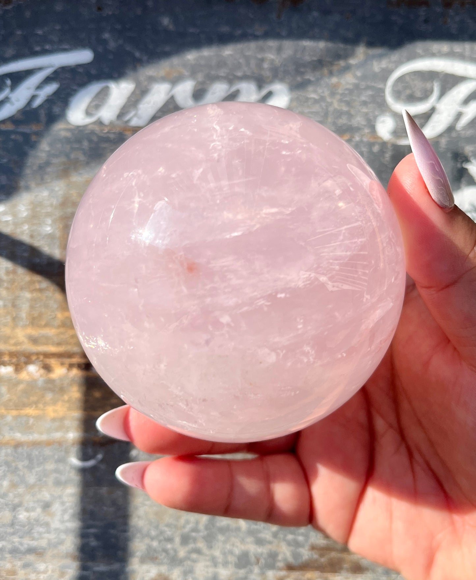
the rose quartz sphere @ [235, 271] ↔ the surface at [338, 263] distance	2.7 cm
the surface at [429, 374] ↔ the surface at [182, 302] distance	10.6 cm
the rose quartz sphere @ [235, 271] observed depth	18.0 cm
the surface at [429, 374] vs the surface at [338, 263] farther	The surface at [429, 374]
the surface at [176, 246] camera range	18.1 cm
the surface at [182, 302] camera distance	18.1 cm
